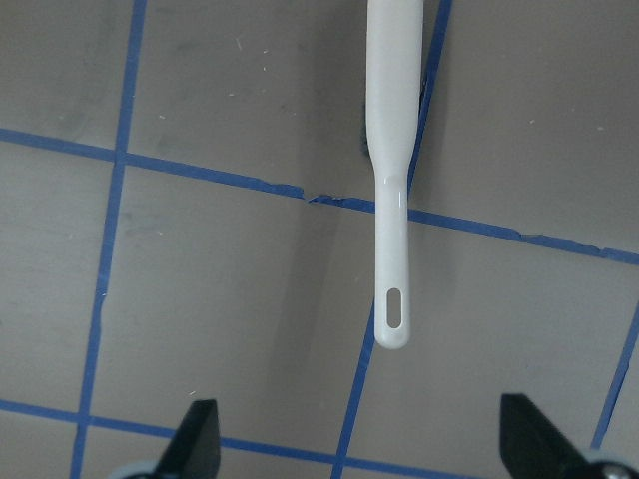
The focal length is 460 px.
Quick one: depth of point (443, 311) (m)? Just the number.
0.413
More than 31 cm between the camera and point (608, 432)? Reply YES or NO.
YES
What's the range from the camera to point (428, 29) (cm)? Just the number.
36.9
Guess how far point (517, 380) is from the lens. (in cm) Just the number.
42.7
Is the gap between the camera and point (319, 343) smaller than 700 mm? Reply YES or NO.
YES
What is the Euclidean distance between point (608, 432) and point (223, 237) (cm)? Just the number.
40.5
